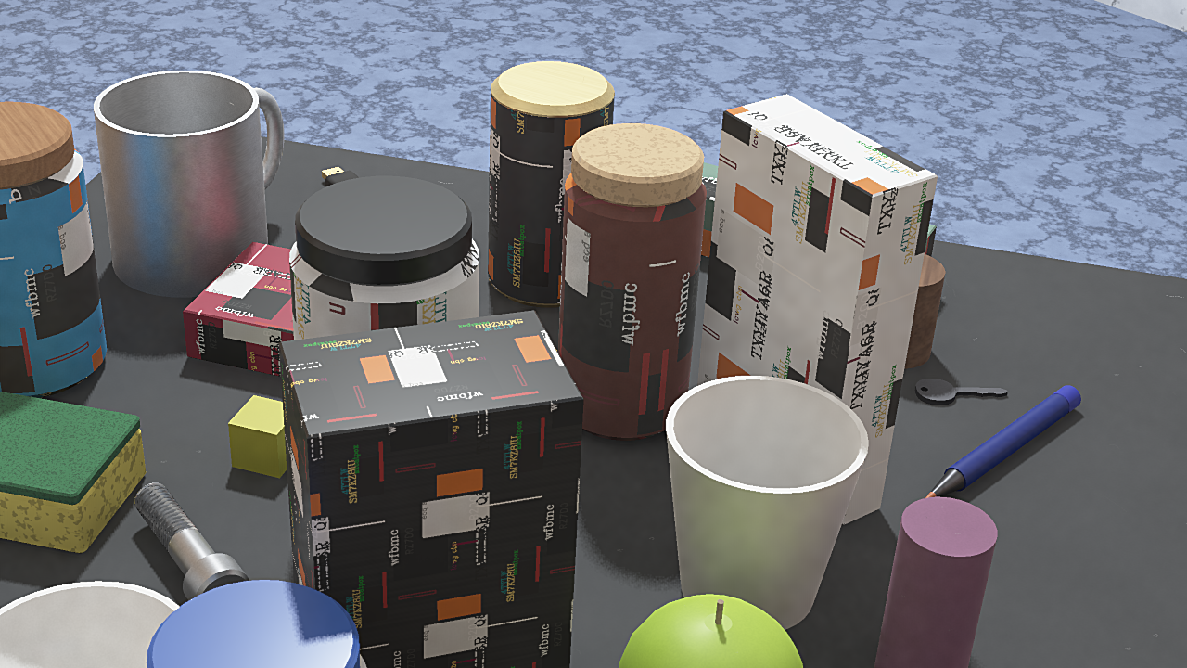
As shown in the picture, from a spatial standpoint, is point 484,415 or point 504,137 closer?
point 484,415

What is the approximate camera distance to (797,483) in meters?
0.727

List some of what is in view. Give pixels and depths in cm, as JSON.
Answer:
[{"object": "can", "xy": [536, 171], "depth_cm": 87.3}, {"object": "bolt", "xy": [185, 543], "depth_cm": 70.6}]

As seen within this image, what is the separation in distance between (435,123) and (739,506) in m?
2.718

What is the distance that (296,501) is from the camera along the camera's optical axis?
60.0 centimetres

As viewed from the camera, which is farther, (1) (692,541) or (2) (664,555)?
(2) (664,555)

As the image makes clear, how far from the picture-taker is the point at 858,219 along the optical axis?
67.9 centimetres

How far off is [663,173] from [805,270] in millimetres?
80

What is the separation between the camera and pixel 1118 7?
4.040m

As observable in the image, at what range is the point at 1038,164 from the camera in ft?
10.734

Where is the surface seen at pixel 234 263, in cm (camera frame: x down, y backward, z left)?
(-3.7, -88.9, 19.2)

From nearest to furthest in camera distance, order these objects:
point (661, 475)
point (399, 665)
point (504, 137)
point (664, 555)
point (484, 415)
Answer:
point (484, 415), point (399, 665), point (664, 555), point (661, 475), point (504, 137)

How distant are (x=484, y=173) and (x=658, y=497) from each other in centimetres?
34.5

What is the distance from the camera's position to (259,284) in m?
0.872

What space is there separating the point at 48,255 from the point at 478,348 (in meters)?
0.294

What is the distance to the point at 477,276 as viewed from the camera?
0.702 meters

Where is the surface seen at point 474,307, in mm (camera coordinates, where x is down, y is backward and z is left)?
(-11, -706, 51)

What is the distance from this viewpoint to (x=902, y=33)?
3.834 meters
